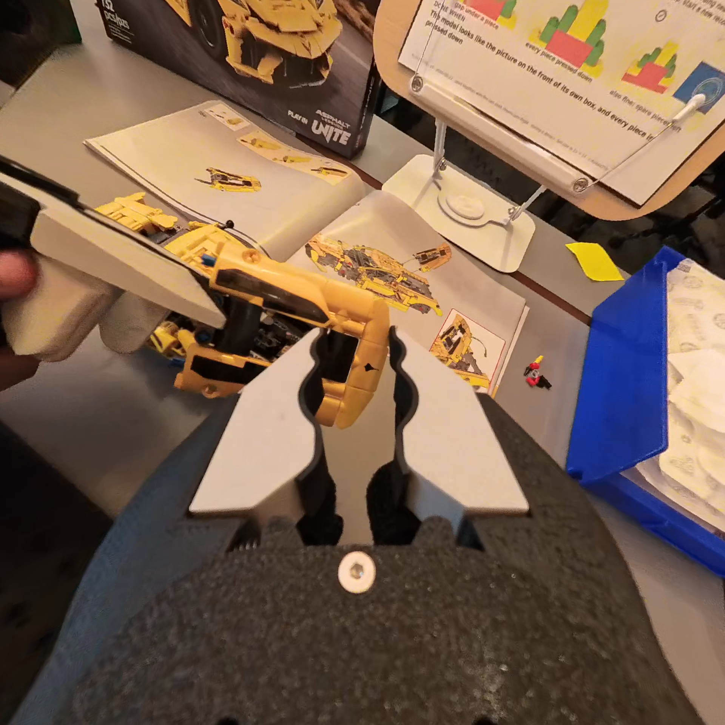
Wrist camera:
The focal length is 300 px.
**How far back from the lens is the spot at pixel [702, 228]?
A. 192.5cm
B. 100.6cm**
A. 192.5cm

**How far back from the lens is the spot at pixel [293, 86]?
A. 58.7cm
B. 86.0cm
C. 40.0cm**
C. 40.0cm

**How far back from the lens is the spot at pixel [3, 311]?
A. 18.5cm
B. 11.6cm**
B. 11.6cm

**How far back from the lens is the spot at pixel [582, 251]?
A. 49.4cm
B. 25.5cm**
A. 49.4cm

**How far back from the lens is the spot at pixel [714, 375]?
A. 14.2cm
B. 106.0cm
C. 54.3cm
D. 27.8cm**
D. 27.8cm

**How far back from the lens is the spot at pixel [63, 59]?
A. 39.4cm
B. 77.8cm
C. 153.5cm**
A. 39.4cm

